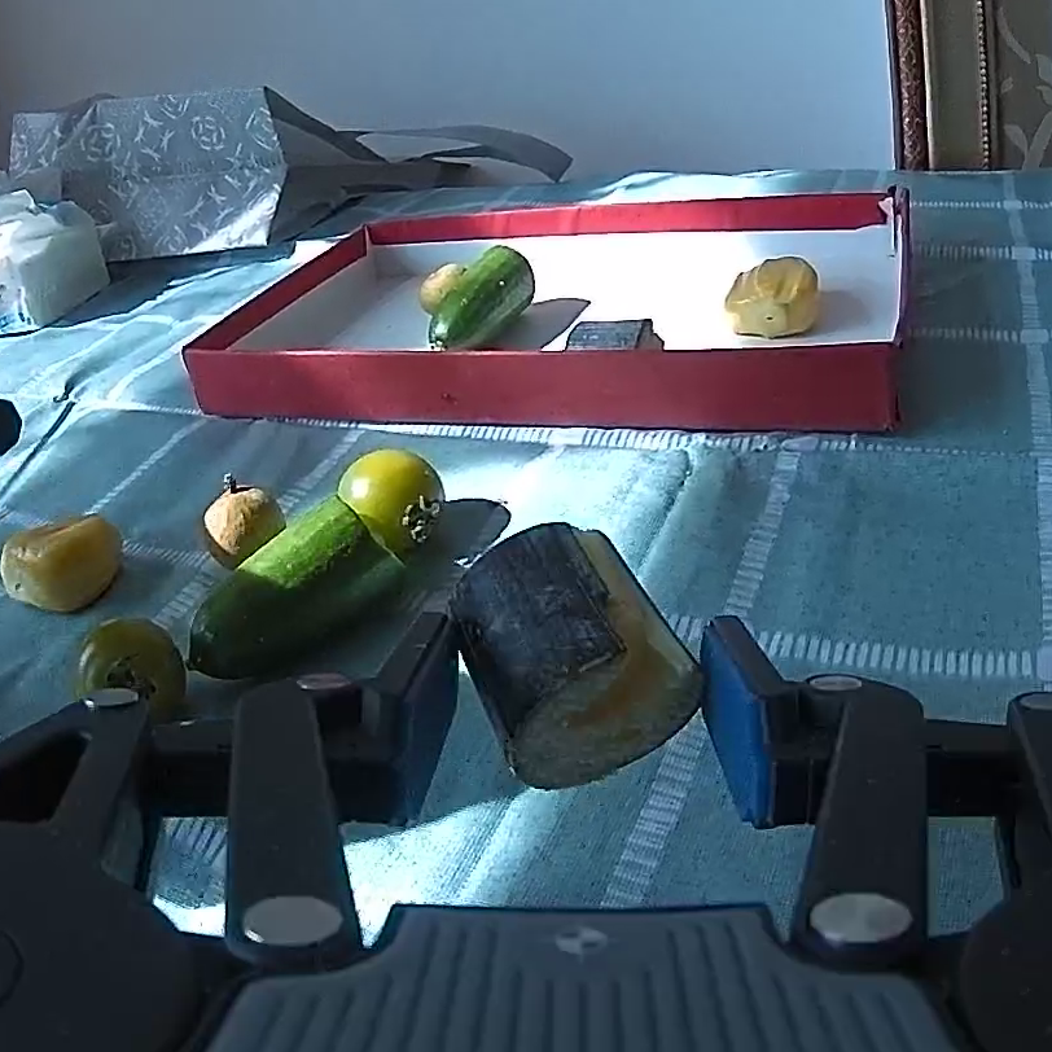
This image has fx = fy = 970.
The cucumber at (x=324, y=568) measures 31 mm across.
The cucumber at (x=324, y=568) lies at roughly 271 mm from the camera.
